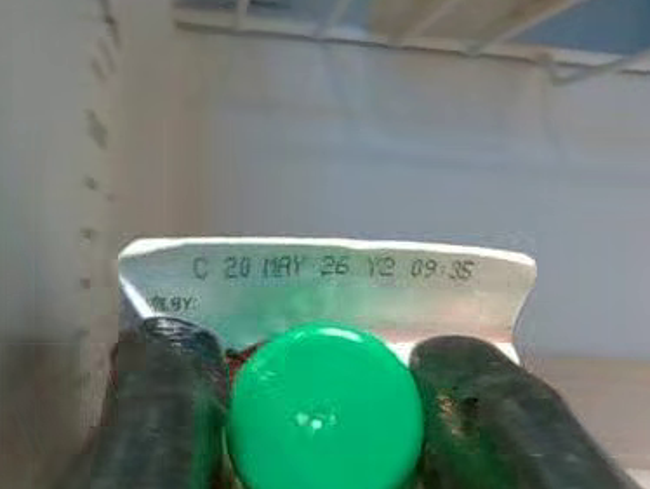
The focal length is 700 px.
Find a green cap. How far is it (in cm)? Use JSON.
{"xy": [324, 406], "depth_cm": 8.9}
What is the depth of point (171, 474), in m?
0.067
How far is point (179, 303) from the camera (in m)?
0.100
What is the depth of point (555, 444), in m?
0.068
